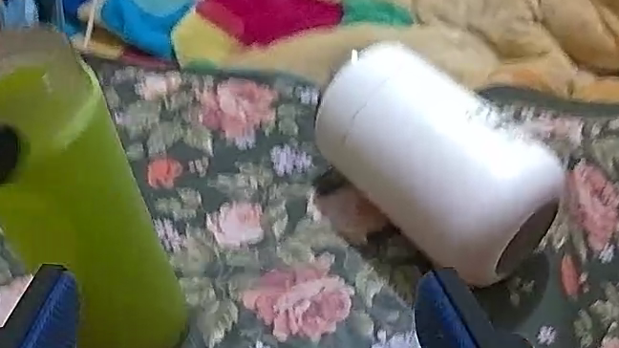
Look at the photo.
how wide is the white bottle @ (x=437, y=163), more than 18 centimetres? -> no
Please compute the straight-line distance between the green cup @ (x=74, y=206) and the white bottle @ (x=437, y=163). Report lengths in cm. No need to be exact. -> Straight line: 17 centimetres.
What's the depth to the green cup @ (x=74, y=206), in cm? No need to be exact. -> Somewhere near 21 centimetres.
